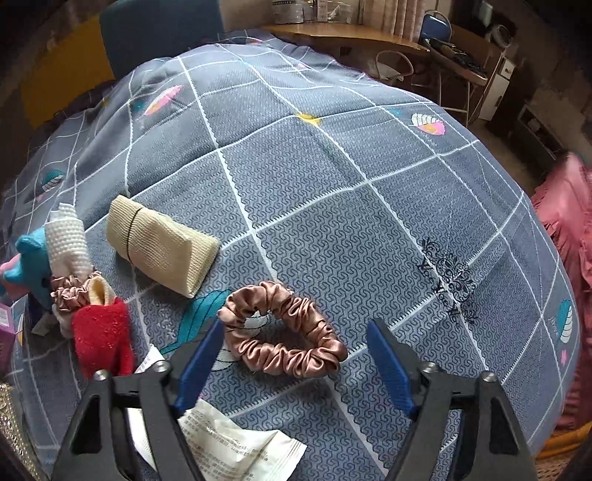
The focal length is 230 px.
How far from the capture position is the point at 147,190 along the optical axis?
0.606 ft

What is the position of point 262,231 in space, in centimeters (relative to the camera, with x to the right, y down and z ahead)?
(-2.4, -2.0, 16.3)

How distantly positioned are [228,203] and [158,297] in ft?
0.300

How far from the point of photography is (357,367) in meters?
0.123

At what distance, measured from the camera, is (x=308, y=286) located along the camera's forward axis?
147 millimetres

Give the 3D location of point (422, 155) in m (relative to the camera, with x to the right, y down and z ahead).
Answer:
(0.137, -0.111, 0.199)

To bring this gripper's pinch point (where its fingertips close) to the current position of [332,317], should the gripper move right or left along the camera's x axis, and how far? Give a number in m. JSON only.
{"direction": "right", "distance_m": 0.023}

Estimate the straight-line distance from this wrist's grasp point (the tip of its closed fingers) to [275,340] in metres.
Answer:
0.019

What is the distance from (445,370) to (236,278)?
160 millimetres

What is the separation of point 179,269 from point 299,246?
8.1cm

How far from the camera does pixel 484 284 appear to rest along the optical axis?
139 millimetres

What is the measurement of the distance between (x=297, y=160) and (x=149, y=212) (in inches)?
5.08

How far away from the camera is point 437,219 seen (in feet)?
0.539

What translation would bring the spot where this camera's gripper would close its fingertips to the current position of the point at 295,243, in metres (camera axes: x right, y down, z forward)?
(-0.001, -0.047, 0.030)

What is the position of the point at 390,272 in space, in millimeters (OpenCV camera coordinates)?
(66, 10, 148)

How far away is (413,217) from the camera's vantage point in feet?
0.544

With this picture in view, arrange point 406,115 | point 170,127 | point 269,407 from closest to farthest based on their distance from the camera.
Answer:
point 269,407
point 170,127
point 406,115

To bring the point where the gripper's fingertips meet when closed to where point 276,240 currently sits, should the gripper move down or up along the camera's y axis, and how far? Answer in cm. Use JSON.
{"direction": "up", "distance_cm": 5.0}

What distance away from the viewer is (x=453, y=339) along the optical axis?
124 millimetres

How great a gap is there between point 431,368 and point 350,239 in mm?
106

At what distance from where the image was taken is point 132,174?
18.8cm

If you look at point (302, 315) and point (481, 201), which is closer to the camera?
point (302, 315)

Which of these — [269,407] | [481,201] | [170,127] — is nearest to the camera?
[269,407]

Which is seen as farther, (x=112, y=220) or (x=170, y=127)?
(x=170, y=127)

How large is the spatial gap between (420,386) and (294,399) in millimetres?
79

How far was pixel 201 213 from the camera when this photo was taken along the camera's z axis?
0.563ft
